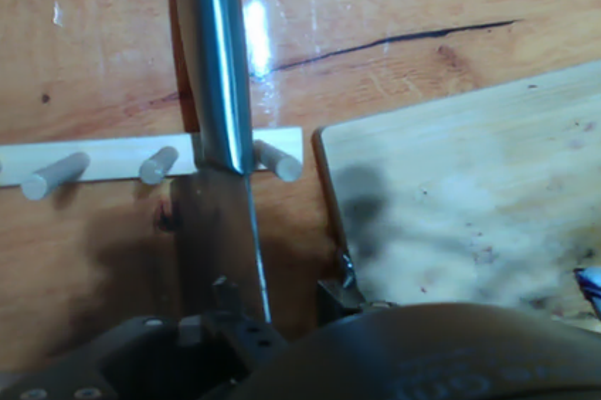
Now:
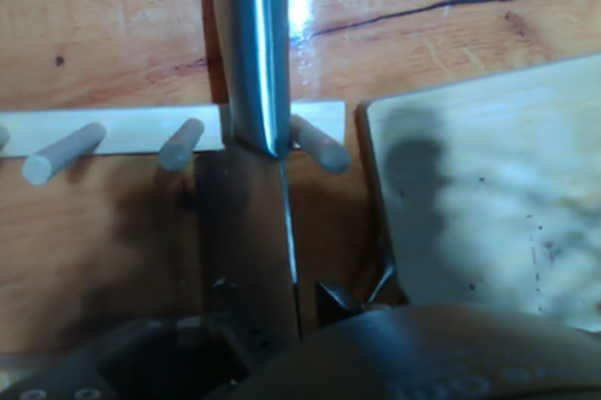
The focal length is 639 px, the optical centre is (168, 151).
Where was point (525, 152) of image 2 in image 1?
[461, 167]
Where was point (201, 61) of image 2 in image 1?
[174, 95]
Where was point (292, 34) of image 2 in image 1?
[253, 69]
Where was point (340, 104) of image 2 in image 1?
[298, 130]
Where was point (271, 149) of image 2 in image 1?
[237, 167]
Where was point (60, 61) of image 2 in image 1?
[46, 99]
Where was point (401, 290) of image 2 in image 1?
[362, 296]
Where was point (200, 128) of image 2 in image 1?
[175, 154]
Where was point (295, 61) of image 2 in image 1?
[257, 93]
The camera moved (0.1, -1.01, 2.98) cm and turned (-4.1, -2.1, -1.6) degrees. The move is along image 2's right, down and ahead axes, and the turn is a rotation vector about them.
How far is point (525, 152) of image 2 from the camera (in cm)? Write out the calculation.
Match in image 1: (461, 167)
Lens distortion: small
Without the rotation = (461, 167) rotated by (4.1, 2.1, 1.6) degrees = (490, 130)
Disparity in x = 490 - 525 = -35 px
Pixels from centre = 490 - 168 = 322 px
Depth = (focal length * move right - pixels from centre * move ahead) / disparity = (639 * 0.1 - 322 * 2.98) / (-35) = (63.9 - 959.56) / (-35) = -895.66 / (-35) = 25.6 cm
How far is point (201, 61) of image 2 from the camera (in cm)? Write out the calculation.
Match in image 1: (174, 95)
Lens distortion: small
Without the rotation = (174, 95) rotated by (4.1, 2.1, 1.6) degrees = (200, 49)
Disparity in y = 49 - 61 = -12 px
Pixels from centre = 49 - 151 = -102 px
Depth = (focal length * move down - pixels from centre * move ahead) / disparity = (639 * (-1.01) - (-102) * 2.98) / (-12) = (-645.39 - (-303.96)) / (-12) = -341.43 / (-12) = 28.5 cm
